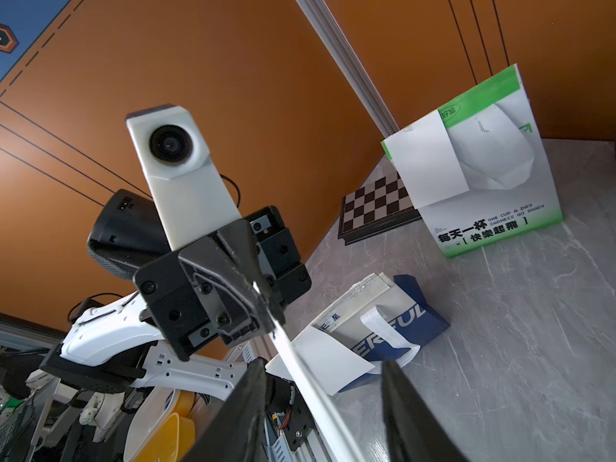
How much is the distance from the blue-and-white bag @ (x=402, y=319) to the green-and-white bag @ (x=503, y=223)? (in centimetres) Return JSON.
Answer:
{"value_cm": 26.4}
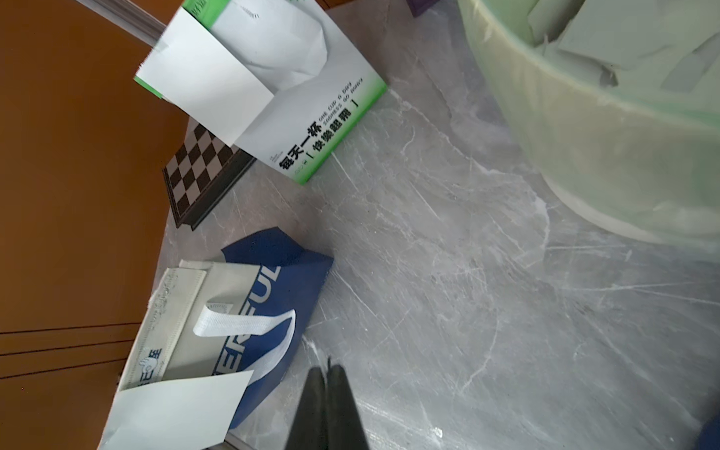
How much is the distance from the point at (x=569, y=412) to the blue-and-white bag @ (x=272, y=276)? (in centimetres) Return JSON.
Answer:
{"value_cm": 31.1}
